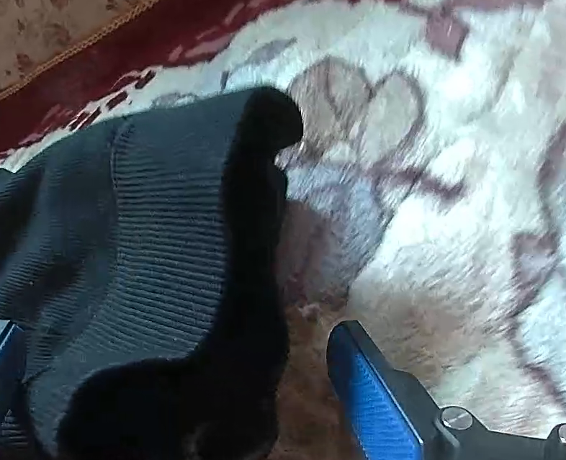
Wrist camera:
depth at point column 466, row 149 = 15 centimeters
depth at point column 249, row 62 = 25 centimeters
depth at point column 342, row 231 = 16 centimeters
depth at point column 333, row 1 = 24 centimeters
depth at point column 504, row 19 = 17 centimeters
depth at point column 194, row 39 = 33 centimeters
